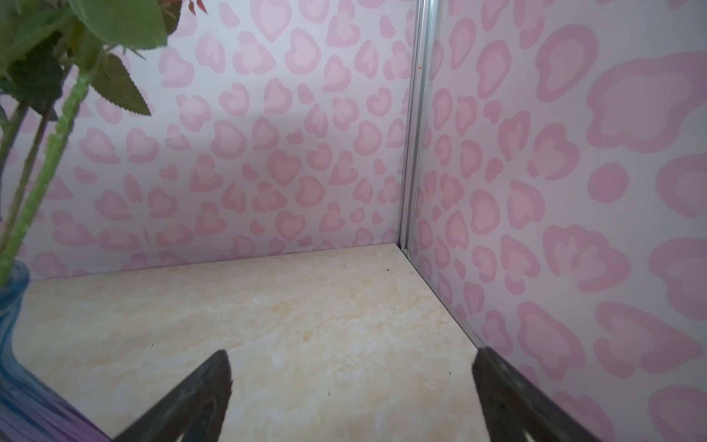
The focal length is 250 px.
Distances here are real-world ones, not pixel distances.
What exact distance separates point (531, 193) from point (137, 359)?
1.886 ft

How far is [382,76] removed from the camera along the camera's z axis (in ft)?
1.745

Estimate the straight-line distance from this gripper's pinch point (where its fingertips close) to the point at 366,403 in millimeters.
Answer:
248

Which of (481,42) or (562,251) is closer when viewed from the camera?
(562,251)

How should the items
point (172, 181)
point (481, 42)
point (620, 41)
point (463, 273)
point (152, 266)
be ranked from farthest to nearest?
point (152, 266) > point (172, 181) > point (463, 273) > point (481, 42) > point (620, 41)

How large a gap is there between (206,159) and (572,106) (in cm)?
60.0

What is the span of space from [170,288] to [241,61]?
42.9cm

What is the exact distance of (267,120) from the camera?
517 millimetres

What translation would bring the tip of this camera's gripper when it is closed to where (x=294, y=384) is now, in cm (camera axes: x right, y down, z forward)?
(-7.1, 14.1, 21.6)

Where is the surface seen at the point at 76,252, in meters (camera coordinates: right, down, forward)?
(-0.580, 0.059, 0.520)

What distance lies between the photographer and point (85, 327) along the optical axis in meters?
0.388

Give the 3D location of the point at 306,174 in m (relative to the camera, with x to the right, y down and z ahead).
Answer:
(-0.104, -0.102, 0.571)

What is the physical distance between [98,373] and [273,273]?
0.890ft

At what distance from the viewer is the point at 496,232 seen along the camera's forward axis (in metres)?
0.391

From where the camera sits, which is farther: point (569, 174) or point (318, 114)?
point (318, 114)

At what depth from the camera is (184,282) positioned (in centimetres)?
48.7

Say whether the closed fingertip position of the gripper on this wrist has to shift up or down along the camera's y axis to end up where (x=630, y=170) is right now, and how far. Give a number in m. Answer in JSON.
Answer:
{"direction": "up", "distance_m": 0.096}

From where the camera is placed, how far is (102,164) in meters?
0.480

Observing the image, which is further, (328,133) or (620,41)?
(328,133)

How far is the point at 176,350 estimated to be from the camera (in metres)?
0.352

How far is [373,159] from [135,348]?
0.533 metres

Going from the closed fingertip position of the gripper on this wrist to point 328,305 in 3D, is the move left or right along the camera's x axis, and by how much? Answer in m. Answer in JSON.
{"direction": "left", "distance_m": 0.039}

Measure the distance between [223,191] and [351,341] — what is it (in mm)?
403

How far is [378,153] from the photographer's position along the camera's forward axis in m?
0.589

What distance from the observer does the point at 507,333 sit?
382mm

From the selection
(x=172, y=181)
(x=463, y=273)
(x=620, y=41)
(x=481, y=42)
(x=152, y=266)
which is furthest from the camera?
(x=152, y=266)

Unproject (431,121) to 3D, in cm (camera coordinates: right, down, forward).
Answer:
(17.4, -20.5, 53.9)
